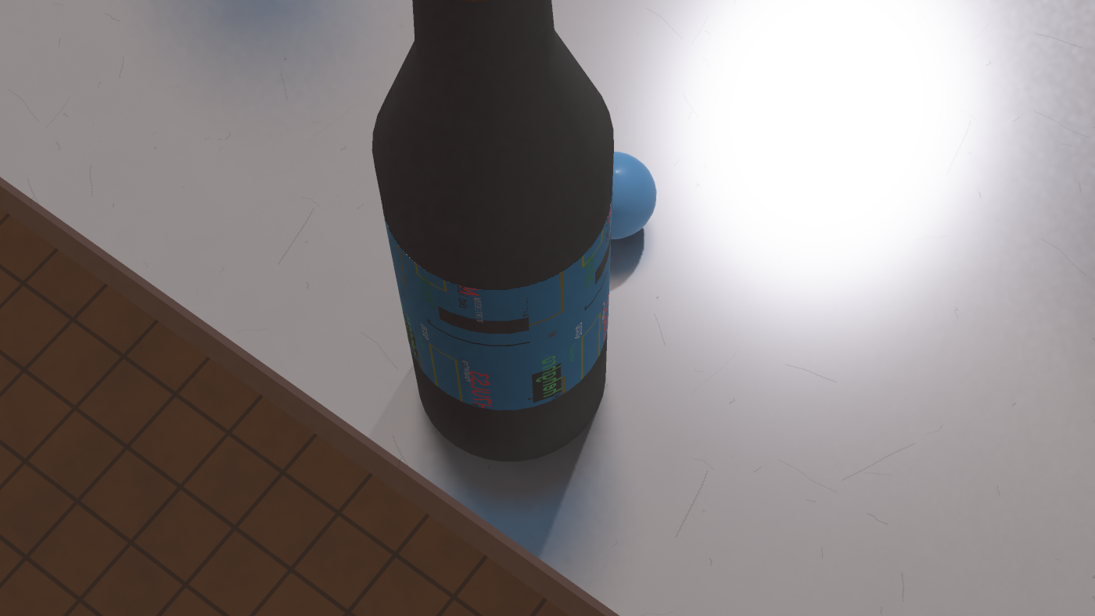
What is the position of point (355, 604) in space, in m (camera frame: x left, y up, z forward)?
(0.150, -0.232, 1.362)

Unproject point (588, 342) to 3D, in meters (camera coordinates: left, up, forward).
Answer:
(-0.012, -0.010, 0.492)

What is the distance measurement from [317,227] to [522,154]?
0.193 metres

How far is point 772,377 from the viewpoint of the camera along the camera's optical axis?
55.2 centimetres

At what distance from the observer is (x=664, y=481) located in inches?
21.13

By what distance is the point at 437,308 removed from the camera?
1.499 ft

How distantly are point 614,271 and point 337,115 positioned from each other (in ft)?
0.370

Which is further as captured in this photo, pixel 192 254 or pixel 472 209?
pixel 192 254

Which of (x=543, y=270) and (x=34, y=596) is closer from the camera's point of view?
(x=543, y=270)

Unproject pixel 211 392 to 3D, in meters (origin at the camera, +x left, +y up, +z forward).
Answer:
(0.279, -0.070, 1.446)

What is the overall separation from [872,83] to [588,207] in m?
0.213

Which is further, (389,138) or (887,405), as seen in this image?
(887,405)

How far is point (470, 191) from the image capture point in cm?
40.6

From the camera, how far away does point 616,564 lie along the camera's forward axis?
1.722 ft

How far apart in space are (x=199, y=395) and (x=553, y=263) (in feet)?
3.466

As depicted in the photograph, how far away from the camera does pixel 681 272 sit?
0.570 meters

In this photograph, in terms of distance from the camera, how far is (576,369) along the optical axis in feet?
1.636

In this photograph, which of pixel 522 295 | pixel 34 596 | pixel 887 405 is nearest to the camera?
pixel 522 295

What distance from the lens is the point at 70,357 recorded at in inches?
57.60

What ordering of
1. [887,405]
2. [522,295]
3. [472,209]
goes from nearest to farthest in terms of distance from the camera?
[472,209] < [522,295] < [887,405]

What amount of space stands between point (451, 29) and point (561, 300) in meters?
0.106

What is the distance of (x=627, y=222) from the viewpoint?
1.827 feet

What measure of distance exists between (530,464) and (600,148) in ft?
0.487
